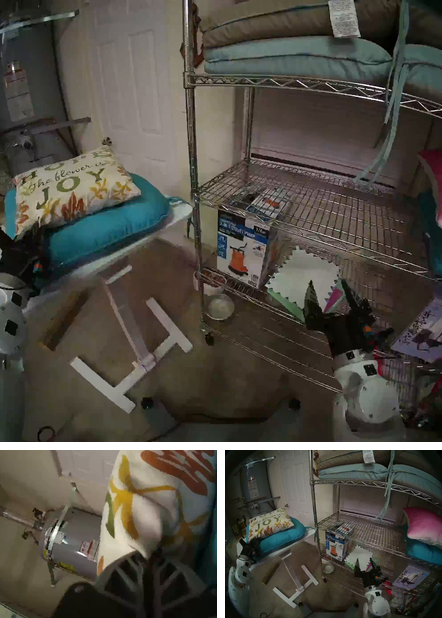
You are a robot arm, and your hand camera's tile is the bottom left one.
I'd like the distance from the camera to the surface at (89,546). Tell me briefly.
The range from the camera to the surface at (89,546) is 1.82 meters.

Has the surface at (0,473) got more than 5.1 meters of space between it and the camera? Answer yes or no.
no

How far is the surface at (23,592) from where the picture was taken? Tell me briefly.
The z-distance from the camera to the surface at (23,592) is 2.25 meters.

